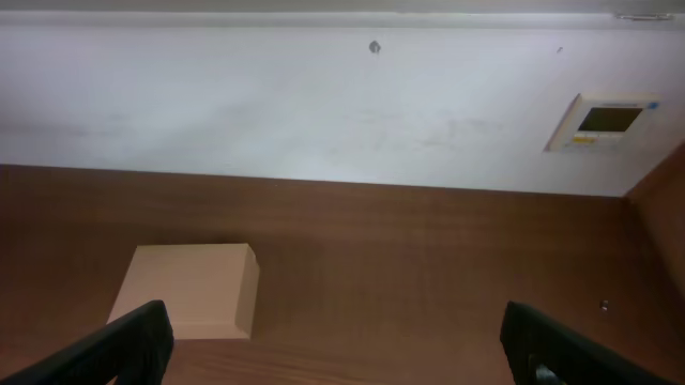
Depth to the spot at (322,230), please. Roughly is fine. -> 29 inches
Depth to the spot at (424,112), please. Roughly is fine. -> 25 inches
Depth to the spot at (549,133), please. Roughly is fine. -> 25 inches
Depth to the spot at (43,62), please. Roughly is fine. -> 25 inches
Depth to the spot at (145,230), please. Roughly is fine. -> 29 inches
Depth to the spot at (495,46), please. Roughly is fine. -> 20 inches
